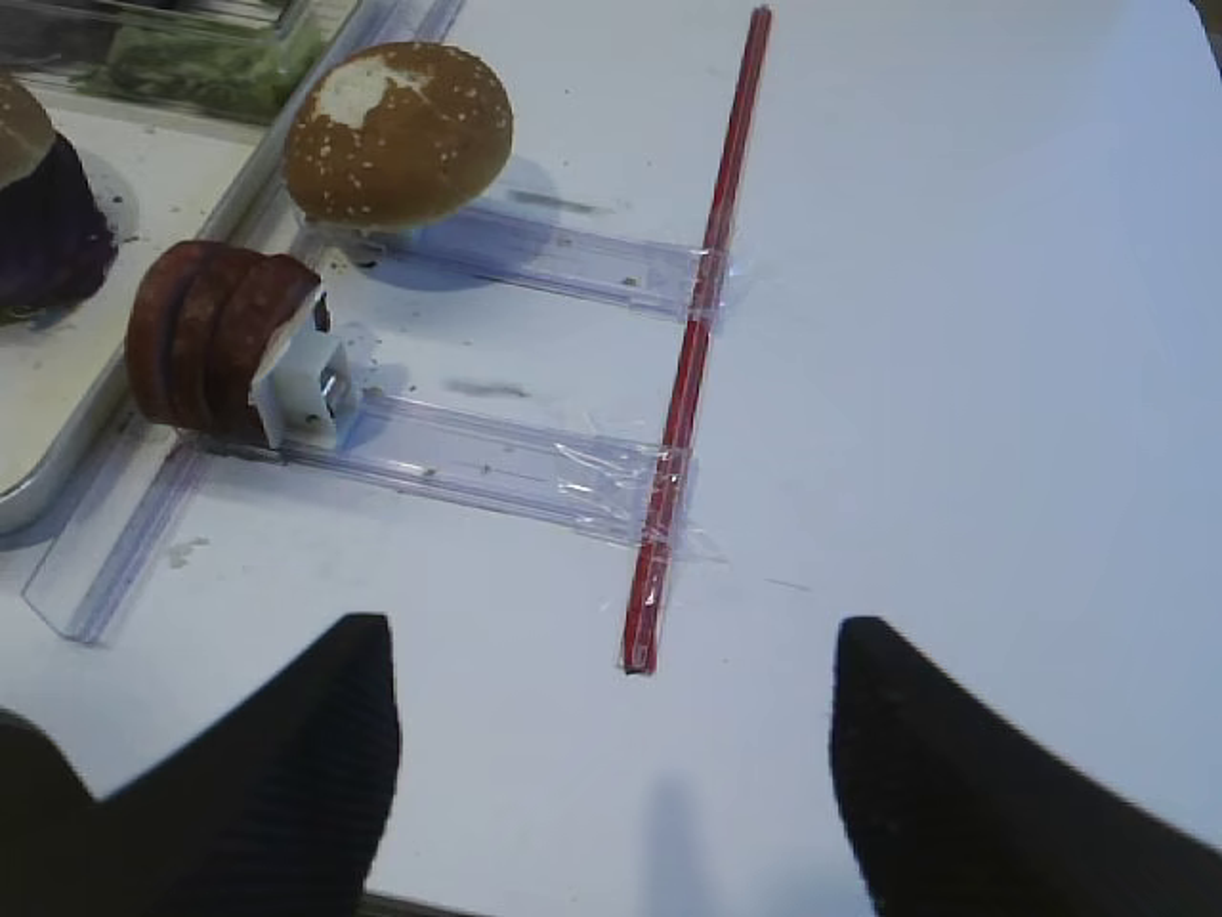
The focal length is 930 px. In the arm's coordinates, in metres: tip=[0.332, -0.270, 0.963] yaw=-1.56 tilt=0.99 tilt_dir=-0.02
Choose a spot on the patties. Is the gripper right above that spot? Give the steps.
Patties: pixel (212, 344)
Going straight down, the gripper lands at: (574, 903)
Gap right in the image ≈ -0.118 m
Gap up in the image ≈ 0.147 m
Image right, in the arm's axes = (cos(yaw), sin(yaw)) = (cos(-1.56), sin(-1.56)) = (0.011, -1.000)
Image up, in the arm's axes = (-sin(yaw), cos(yaw)) = (1.000, 0.011)
Move = gap right × image right + gap up × image up = -0.118 × (0.011, -1.000) + 0.147 × (1.000, 0.011) = (0.146, 0.120) m
Target = tip + move = (0.332, -0.270) + (0.146, 0.120) = (0.478, -0.150) m
Distance to move = √(0.146² + 0.120²) = 0.189 m
Lined up (within 0.02 m)? 0.189 ≥ 0.02, so no
